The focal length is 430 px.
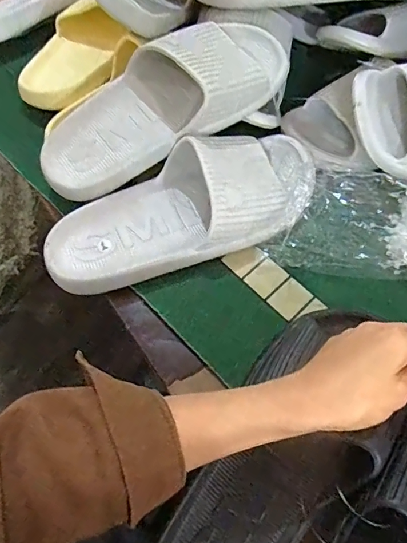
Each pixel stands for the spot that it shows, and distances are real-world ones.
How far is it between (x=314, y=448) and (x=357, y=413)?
58mm

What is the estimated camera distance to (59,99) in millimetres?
485

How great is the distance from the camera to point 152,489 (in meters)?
0.252

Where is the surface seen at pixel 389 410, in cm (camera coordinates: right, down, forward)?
(12.4, 9.3, 28.5)

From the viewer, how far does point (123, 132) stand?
1.413 ft

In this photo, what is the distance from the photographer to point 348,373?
0.282 metres

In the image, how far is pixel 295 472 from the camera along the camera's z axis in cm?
31.3

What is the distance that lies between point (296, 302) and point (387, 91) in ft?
0.766

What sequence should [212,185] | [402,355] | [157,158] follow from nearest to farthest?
[402,355]
[212,185]
[157,158]

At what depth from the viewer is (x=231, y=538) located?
297 millimetres

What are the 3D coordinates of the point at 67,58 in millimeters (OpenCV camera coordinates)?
(-172, -269, 542)

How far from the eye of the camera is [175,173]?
44.2cm

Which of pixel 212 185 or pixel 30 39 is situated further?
pixel 30 39

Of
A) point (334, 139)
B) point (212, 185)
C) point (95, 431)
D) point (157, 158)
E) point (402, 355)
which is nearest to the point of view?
point (95, 431)

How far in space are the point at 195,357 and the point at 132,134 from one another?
22.9 centimetres

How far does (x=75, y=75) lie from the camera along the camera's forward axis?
1.774ft

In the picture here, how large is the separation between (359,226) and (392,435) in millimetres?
196

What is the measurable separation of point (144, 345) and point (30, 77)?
0.345m

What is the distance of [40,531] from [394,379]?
0.771 ft

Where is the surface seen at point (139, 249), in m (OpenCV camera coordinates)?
(-0.062, -0.021, 0.410)

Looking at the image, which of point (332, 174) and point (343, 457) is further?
point (332, 174)

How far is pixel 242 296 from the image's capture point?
0.411 meters

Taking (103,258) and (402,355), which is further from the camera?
(103,258)
